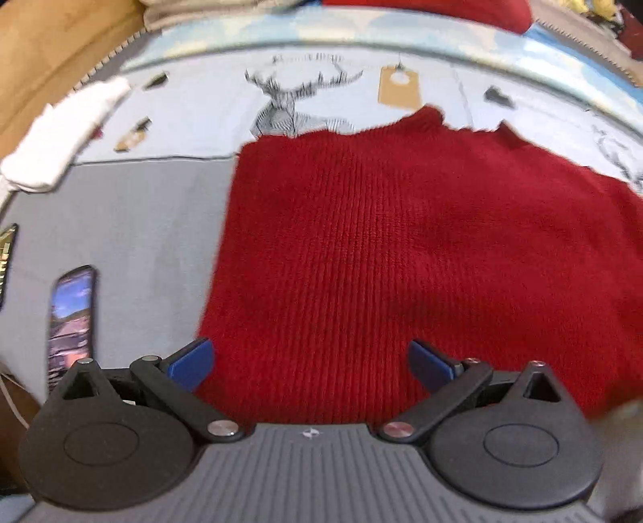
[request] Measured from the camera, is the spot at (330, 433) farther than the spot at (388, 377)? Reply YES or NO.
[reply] NO
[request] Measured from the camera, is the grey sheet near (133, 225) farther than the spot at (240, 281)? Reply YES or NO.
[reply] YES
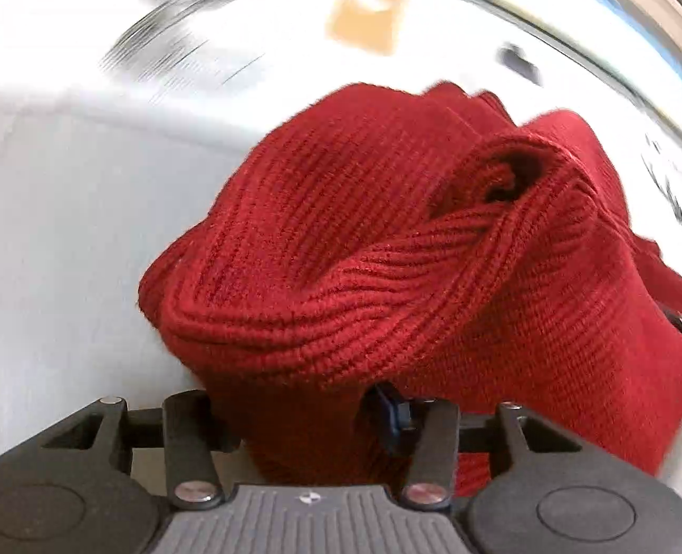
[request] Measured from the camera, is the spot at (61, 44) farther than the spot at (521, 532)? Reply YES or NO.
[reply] YES
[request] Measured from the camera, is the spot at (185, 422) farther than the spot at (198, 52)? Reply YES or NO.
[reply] NO
